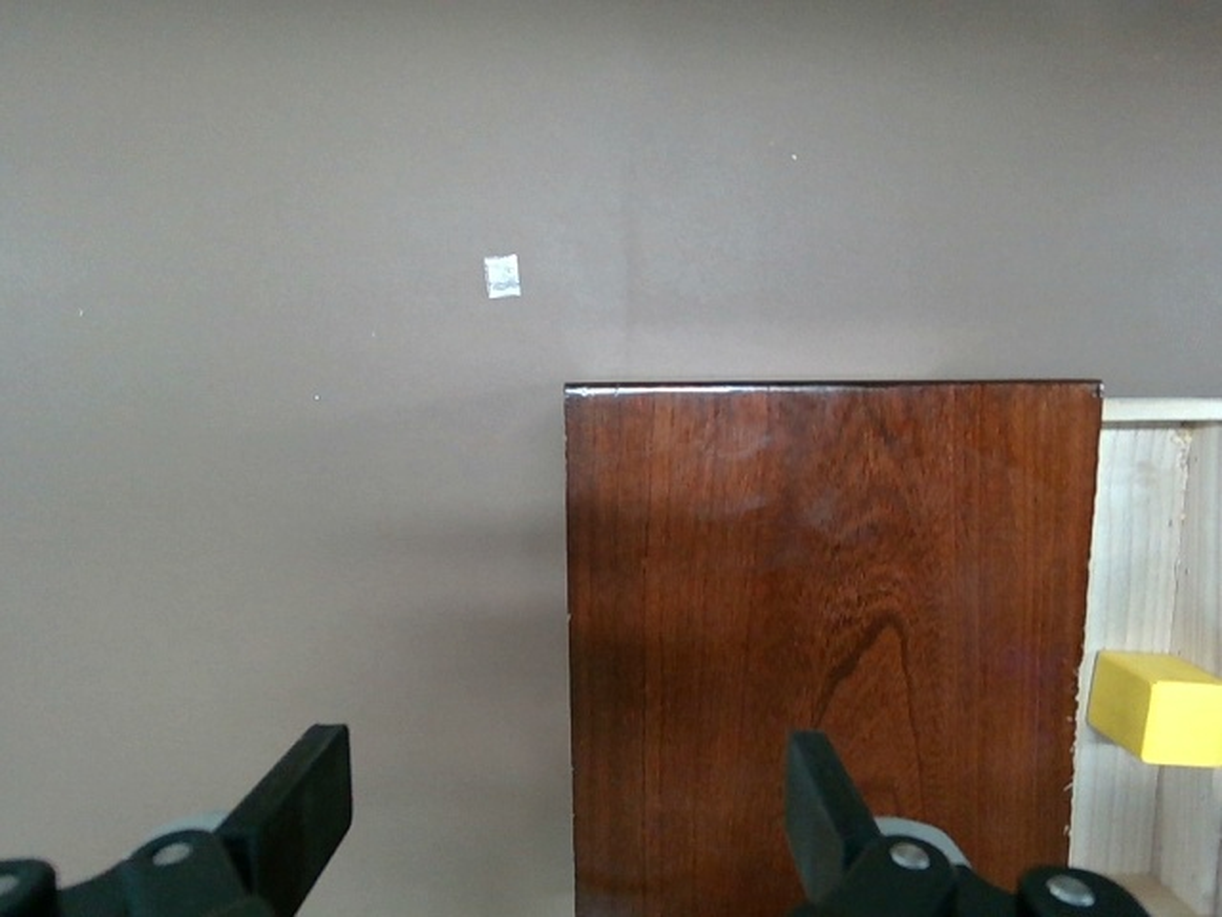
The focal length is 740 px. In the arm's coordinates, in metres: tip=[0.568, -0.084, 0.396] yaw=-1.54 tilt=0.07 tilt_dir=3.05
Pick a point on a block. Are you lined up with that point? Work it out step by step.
Block: at (1156, 705)
Spot straight below the gripper: (598, 536)
Gap right in the image ≈ 0.308 m
Gap up in the image ≈ -0.115 m
Image right, in the arm's axes = (cos(yaw), sin(yaw)) = (cos(-1.54), sin(-1.54)) = (0.031, -1.000)
Image up, in the arm's axes = (-sin(yaw), cos(yaw)) = (1.000, 0.031)
Move = gap right * image right + gap up * image up = 0.308 * (0.031, -1.000) + (-0.115) * (1.000, 0.031) = (-0.105, -0.312) m
Target = tip + move = (0.568, -0.084) + (-0.105, -0.312) = (0.463, -0.396) m
Length of the move = sqrt((-0.105)^2 + (-0.312)^2) = 0.329 m
Lined up (within 0.02 m)? 0.329 >= 0.02, so no
